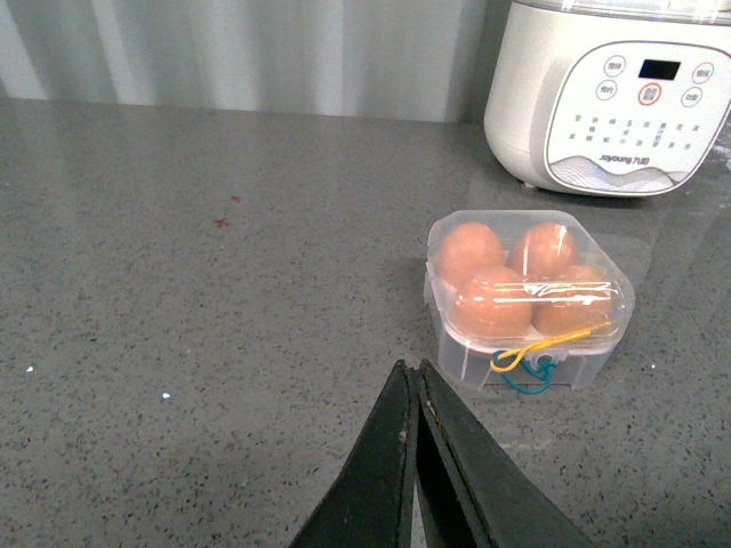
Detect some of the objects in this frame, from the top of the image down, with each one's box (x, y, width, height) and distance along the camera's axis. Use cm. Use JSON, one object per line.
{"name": "white rice cooker", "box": [484, 0, 247, 196], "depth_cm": 38.7}
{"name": "clear plastic container", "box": [424, 210, 211, 178], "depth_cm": 23.1}
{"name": "orange egg", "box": [436, 223, 69, 64], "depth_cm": 26.3}
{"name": "orange egg", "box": [507, 223, 71, 58], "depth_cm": 26.7}
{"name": "orange egg", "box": [532, 265, 80, 71], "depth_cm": 22.5}
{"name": "orange egg", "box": [448, 266, 84, 73], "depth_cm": 22.8}
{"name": "yellow rubber band", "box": [490, 322, 121, 51], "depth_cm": 22.2}
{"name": "blue rubber band", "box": [492, 350, 65, 45], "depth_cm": 24.0}

